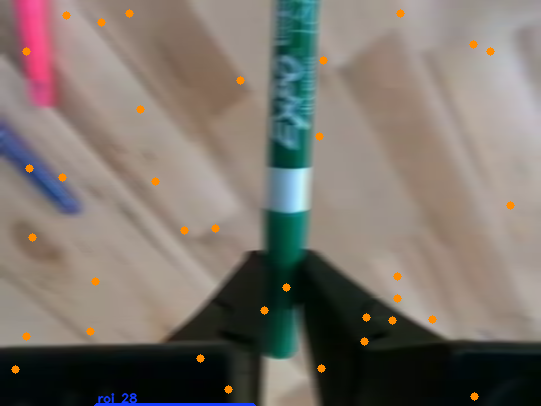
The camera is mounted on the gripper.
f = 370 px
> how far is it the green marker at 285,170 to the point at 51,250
18.0 cm
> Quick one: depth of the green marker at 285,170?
9.0 cm
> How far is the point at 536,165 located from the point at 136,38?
25.6 cm
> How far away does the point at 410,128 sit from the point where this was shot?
22.1 cm
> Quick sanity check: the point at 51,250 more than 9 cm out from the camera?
Yes
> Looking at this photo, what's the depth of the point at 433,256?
25.8 cm
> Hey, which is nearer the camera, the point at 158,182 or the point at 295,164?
The point at 295,164
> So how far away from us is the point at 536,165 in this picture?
24.6 cm
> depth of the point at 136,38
17.7 cm
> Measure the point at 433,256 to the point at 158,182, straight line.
19.0 cm
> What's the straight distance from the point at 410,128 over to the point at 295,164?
15.4 cm
